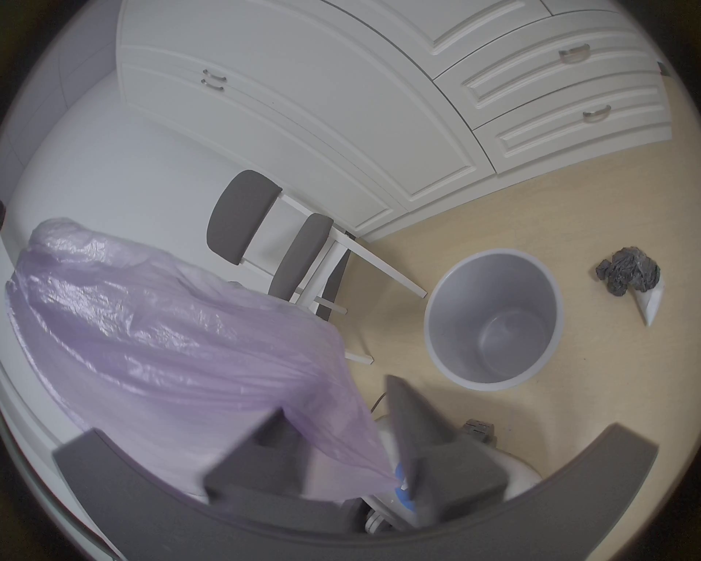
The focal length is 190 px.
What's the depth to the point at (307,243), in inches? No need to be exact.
20 inches
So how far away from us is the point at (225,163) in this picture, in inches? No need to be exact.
34 inches
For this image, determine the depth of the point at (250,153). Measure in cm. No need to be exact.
70 centimeters
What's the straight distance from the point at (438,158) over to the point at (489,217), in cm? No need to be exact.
27 centimeters
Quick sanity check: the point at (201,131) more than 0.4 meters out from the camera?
yes
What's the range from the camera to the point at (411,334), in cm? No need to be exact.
63 centimeters
